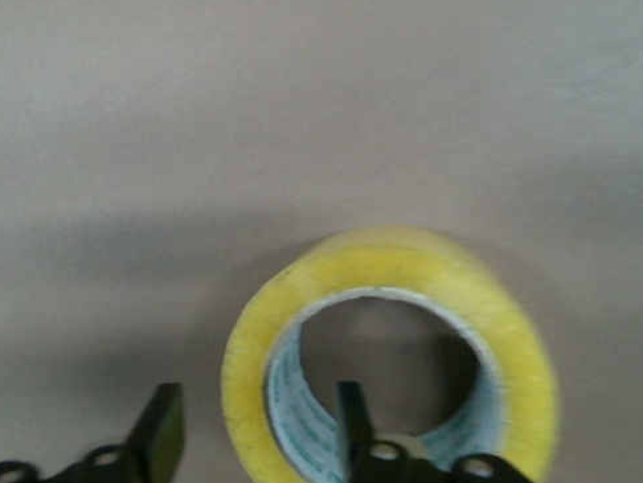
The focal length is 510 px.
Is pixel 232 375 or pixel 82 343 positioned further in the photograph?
pixel 82 343

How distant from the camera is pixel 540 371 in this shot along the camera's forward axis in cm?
16.2

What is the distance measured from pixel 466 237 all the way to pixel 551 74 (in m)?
0.068

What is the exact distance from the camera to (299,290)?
0.549 feet

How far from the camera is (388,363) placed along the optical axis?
0.716 feet

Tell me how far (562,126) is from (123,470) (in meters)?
0.181

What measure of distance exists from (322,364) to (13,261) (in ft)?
0.526

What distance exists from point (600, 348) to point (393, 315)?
0.079 meters

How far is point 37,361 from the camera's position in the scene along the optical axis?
0.251m

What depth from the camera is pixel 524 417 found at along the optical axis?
16.4cm

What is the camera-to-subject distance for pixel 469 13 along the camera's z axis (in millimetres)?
192

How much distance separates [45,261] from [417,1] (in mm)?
205

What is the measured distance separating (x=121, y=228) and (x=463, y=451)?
17.0cm

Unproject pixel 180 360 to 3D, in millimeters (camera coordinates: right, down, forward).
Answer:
(-65, 55, 236)

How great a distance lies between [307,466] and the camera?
0.183m

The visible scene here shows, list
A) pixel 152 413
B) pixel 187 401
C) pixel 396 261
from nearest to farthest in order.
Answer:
pixel 152 413
pixel 396 261
pixel 187 401

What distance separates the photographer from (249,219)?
0.220 metres

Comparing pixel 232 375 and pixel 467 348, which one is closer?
pixel 232 375

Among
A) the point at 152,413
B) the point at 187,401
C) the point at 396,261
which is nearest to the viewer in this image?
the point at 152,413

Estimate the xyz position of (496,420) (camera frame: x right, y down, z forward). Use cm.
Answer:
(5.7, 5.8, 17.2)

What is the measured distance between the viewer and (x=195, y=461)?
0.791ft

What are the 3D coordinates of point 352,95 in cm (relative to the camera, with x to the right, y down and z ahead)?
(1.2, -5.9, 20.5)

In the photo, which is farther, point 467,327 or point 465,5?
point 465,5
